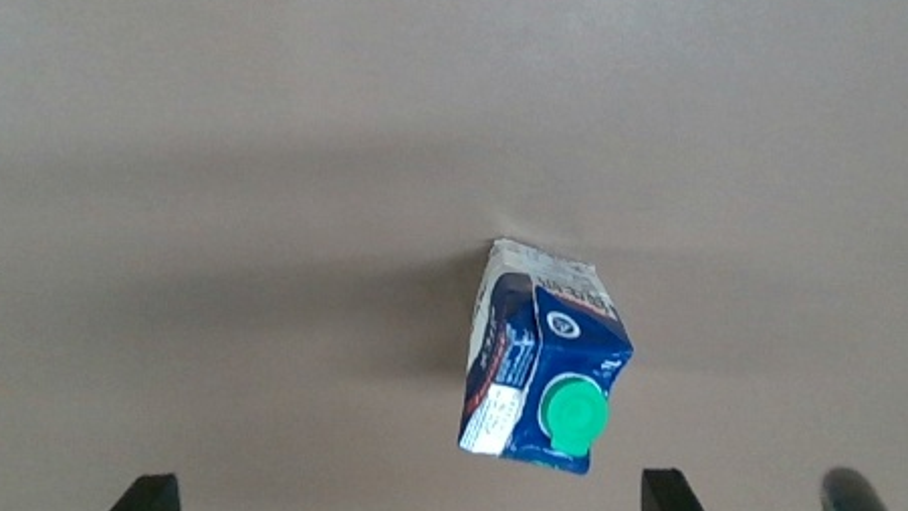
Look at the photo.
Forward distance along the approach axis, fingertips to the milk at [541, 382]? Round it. 21cm or so.
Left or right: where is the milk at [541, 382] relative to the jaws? Right for the milk at [541, 382].
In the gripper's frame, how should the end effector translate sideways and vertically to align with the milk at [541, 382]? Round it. The gripper should go 5cm right and 5cm down.
